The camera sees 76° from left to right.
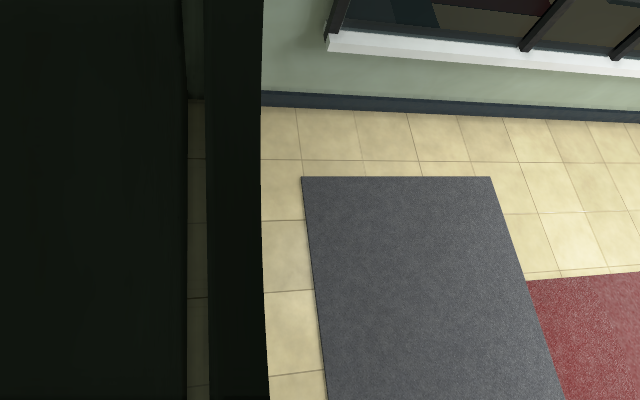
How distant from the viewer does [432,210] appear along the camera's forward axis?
2.127 meters

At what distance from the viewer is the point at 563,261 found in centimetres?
220.3

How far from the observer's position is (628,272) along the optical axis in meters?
2.260

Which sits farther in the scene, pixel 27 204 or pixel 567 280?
pixel 567 280

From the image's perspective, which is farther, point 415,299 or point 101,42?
point 415,299

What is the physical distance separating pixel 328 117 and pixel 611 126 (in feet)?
6.585

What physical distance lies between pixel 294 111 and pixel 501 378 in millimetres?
1624

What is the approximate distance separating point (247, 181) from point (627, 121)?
3556 millimetres

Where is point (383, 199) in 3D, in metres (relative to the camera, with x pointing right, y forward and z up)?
(0.322, 2.085, 0.003)

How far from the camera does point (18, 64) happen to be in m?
0.179

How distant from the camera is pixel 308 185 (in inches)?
79.41

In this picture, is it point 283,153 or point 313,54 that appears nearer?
point 313,54

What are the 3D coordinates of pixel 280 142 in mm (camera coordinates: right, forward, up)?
(-202, 2103, 294)

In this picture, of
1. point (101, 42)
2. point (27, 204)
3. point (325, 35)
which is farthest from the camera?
point (325, 35)

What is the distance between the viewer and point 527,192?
2.355 metres

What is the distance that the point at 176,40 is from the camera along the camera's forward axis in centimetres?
124.7

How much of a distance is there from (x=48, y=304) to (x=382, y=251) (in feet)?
5.944

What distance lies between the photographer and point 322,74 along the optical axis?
2048mm

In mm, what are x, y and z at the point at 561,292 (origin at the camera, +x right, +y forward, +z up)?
(1230, 2097, -471)

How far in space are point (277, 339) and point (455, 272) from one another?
0.917m

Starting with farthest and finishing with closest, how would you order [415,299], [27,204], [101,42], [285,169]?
[285,169], [415,299], [101,42], [27,204]

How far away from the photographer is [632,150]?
273.6cm

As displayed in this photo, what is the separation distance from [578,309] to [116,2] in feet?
7.792
